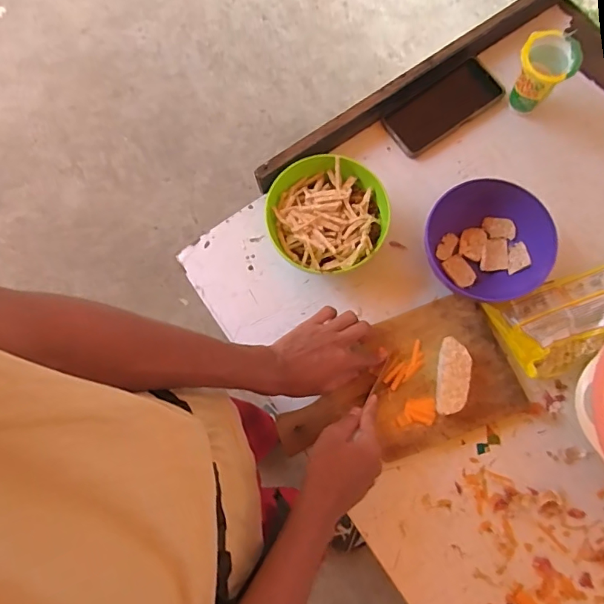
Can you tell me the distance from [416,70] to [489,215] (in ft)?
0.743

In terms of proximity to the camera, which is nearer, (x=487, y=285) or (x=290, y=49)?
(x=487, y=285)

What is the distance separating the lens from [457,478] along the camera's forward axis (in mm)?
586

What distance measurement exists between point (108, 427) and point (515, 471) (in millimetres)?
500

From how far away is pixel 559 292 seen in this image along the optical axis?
59.4cm

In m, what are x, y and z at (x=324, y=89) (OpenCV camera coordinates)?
(0.072, -0.676, 1.527)

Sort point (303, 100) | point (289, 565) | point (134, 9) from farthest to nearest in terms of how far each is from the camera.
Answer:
point (134, 9) → point (303, 100) → point (289, 565)

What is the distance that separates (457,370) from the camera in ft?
1.888

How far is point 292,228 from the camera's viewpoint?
603mm

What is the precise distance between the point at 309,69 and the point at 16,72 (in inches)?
38.47

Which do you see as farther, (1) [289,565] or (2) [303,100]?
(2) [303,100]

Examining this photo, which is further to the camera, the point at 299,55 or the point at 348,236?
the point at 299,55

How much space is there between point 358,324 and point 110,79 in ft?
4.849

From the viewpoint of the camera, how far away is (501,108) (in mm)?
680

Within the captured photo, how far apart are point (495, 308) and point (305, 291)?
24.3 centimetres

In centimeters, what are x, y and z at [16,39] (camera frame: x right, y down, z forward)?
(-99.4, -91.4, 167.2)

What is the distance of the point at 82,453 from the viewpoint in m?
0.269

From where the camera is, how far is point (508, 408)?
579mm

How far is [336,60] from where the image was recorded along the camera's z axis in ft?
5.128

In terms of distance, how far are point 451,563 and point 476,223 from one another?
42.1 cm

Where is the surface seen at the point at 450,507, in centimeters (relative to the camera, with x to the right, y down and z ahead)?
(17.9, 24.7, 57.8)

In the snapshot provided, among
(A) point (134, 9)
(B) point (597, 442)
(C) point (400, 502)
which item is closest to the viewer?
(B) point (597, 442)

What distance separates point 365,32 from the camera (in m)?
1.606
